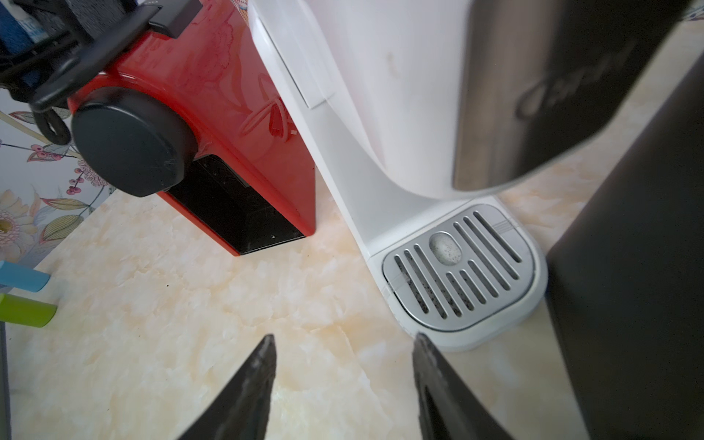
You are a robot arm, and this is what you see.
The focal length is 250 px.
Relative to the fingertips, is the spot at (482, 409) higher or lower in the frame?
lower
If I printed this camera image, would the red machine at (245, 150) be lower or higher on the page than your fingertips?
higher
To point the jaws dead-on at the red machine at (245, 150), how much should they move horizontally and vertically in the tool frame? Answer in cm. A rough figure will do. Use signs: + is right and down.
-8, -4
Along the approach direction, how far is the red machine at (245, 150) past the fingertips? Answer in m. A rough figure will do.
0.14
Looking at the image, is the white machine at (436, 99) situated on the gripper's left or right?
right
